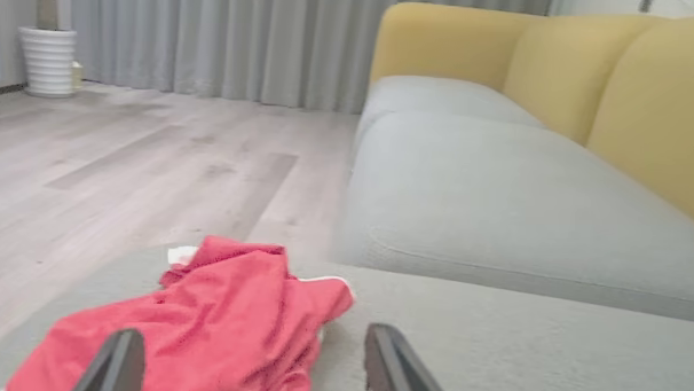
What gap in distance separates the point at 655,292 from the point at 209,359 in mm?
599

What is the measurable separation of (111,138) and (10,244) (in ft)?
4.111

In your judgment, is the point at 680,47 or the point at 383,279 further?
the point at 680,47

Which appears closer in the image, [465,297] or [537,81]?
[465,297]

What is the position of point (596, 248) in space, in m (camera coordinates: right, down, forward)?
(0.309, 0.070, 0.756)

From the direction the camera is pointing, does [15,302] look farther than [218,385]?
Yes

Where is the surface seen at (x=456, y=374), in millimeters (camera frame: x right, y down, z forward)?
(72, 118, 370)

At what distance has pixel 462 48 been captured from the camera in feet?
9.711

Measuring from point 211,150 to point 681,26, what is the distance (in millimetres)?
1716

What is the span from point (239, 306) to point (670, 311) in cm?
58.7

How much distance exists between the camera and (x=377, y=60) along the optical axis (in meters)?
3.102

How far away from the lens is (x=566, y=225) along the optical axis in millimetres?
803

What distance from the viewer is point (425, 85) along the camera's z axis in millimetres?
2525

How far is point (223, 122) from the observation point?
317.2 centimetres

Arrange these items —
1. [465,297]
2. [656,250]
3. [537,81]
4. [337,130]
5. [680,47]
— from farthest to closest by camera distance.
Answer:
[337,130], [537,81], [680,47], [656,250], [465,297]

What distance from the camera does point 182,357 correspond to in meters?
0.302

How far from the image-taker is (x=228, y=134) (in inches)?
113.60

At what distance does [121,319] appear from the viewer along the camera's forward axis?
0.339 meters

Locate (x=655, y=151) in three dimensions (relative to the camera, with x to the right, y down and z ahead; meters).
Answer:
(0.643, -0.083, 1.320)

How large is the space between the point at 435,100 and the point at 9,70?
99.16 inches

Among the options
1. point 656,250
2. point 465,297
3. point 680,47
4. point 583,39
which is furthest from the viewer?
point 583,39

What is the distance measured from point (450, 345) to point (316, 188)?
1772mm

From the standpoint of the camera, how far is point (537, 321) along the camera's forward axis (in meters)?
0.472
